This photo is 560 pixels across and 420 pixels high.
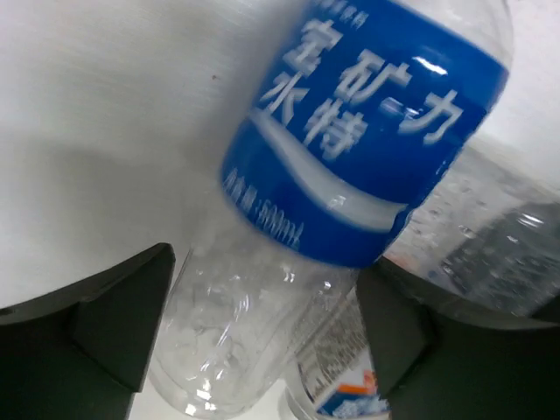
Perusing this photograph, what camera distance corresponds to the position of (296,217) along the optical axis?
0.098 m

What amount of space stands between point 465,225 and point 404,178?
0.116 meters

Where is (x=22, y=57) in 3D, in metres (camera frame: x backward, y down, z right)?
(-0.110, -0.051, -0.081)

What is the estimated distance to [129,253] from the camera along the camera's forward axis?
0.538 ft

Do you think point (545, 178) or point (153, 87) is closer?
point (153, 87)

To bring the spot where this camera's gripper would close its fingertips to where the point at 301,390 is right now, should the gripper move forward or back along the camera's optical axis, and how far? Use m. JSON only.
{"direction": "forward", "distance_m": 0.025}

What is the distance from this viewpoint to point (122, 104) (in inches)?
4.87

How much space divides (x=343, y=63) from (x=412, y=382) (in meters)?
0.082

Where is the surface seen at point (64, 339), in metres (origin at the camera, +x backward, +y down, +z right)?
(-0.074, 0.027, -0.045)

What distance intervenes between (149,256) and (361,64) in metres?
0.094

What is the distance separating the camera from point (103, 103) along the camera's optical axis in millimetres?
122

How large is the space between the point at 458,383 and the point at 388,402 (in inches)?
1.75

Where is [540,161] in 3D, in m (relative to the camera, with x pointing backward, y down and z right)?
(-0.168, -0.026, 0.132)

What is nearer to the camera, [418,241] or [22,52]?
[22,52]

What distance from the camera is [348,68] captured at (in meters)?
0.087

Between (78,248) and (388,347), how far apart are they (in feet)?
0.454

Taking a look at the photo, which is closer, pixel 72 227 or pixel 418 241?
pixel 72 227

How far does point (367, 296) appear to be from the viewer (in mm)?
125

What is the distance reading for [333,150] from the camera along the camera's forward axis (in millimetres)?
91

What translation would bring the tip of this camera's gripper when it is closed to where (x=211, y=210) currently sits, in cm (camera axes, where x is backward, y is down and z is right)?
(-0.7, -1.8, -2.3)

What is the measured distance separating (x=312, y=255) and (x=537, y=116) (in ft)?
0.433

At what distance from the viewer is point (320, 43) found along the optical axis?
3.52 inches

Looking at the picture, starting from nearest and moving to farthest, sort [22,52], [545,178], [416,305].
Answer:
[416,305] < [22,52] < [545,178]

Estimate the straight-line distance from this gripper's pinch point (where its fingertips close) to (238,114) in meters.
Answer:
0.058

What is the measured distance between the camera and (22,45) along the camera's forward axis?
10.8 centimetres

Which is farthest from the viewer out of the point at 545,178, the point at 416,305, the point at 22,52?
the point at 545,178

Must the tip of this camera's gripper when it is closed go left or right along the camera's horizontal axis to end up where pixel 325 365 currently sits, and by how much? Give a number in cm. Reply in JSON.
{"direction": "right", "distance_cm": 3.0}
